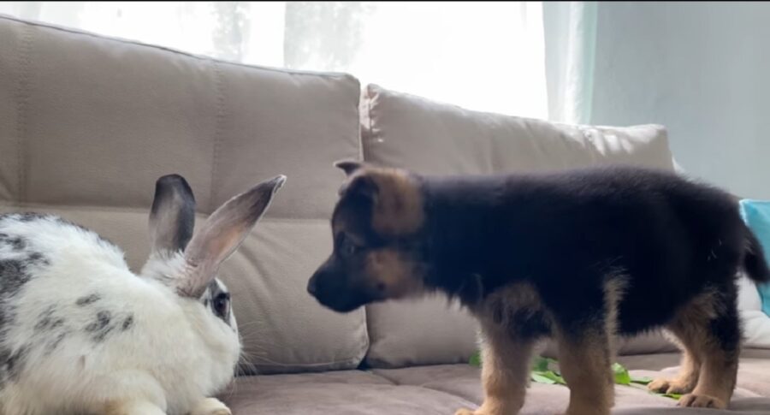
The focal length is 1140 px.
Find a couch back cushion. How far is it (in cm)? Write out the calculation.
Position in the image: (479, 154)
Opposite edges: (369, 362), (541, 121)
Size in the image = sqrt((541 - 369)^2 + (362 - 121)^2) = 296 px
Physical size: about 52.0 cm
Distance from the camera = focal length * physical size / size in the image = 1140 * 52.0 / 296 = 200.3 cm
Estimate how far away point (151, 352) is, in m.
1.35
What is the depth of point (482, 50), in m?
2.60
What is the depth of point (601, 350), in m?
1.41
